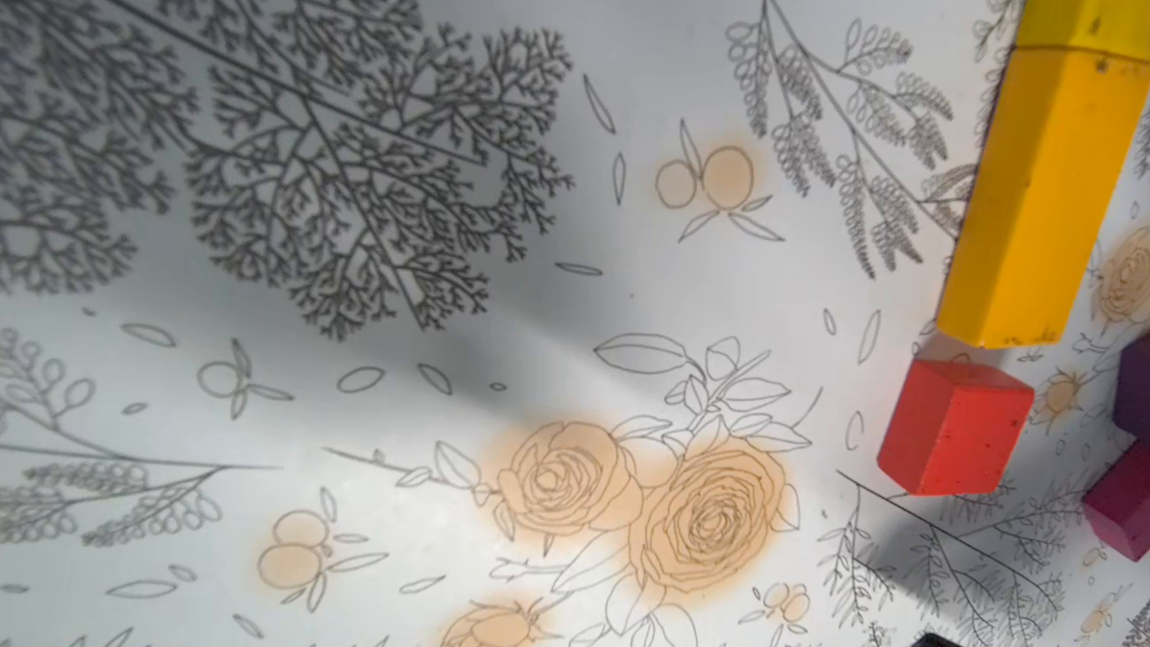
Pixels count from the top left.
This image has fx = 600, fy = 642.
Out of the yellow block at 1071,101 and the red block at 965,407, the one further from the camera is the red block.
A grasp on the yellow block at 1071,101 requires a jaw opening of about 30 mm.
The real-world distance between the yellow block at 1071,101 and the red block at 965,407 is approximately 66 mm.
